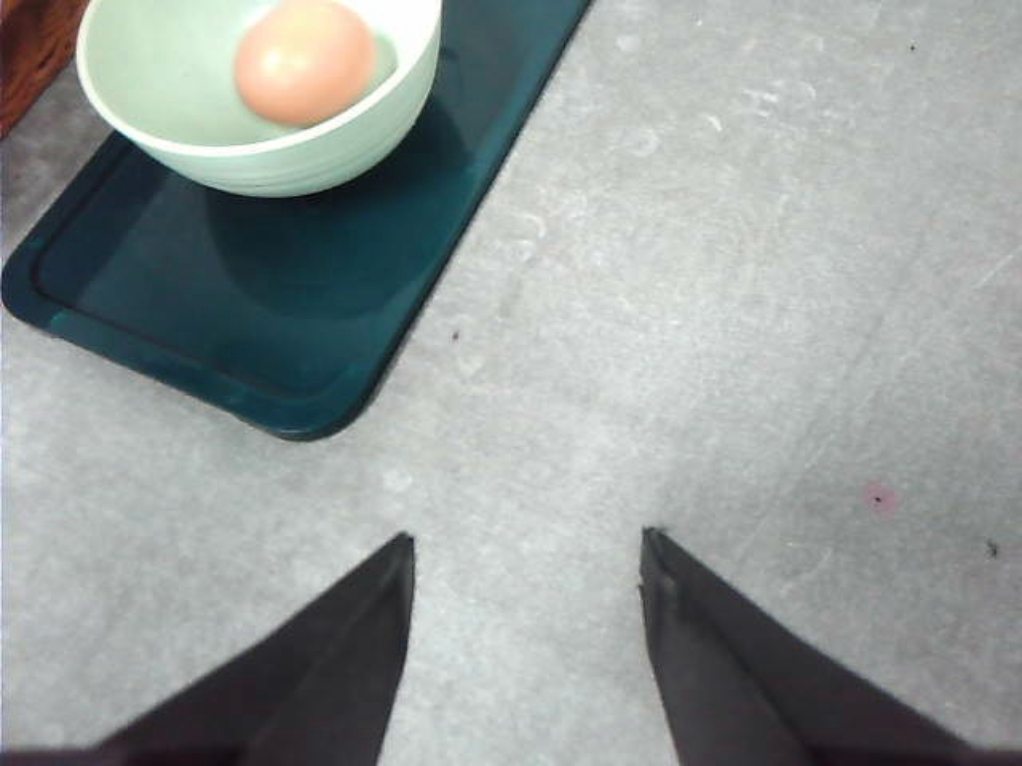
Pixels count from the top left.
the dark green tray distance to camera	27.7 centimeters
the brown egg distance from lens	27.6 centimeters
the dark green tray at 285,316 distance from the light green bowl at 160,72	10.8 centimeters
